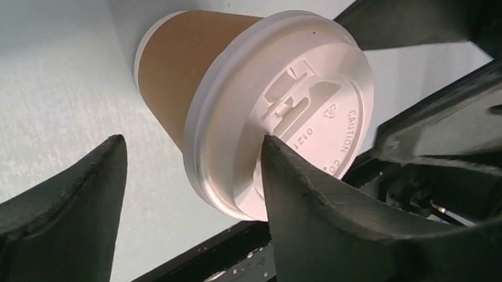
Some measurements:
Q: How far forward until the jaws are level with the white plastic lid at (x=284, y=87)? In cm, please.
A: Roughly 0.7 cm
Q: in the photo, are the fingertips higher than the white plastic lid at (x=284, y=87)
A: No
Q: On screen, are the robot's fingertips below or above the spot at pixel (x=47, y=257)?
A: Above
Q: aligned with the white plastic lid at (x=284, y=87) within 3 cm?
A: No
